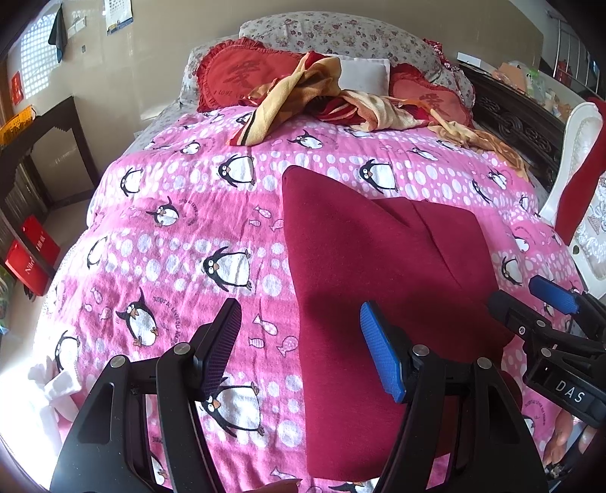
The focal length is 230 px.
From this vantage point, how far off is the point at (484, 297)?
Close to 6 inches.
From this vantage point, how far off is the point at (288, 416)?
Close to 6 inches.
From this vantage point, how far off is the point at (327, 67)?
Close to 13 inches.
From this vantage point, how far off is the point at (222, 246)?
Close to 10 inches.
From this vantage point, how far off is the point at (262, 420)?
Close to 6 inches.
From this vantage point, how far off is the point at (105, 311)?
Close to 7 inches.
